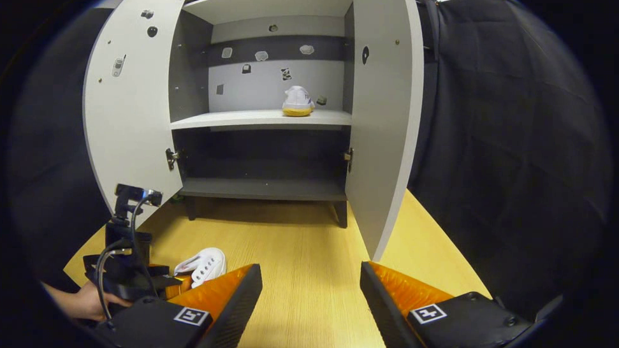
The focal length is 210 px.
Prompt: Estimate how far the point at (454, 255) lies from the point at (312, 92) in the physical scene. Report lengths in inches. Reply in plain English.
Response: 29.4 in

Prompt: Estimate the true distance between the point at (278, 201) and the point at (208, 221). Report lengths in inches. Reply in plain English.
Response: Best guess: 9.9 in.

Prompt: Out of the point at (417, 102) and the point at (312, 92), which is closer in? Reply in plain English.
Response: That would be the point at (417, 102).

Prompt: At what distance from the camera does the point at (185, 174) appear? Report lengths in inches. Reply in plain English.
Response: The camera is 20.8 in from the point at (185, 174).

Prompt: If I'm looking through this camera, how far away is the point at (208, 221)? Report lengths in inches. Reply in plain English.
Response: I'd say 21.5 in.

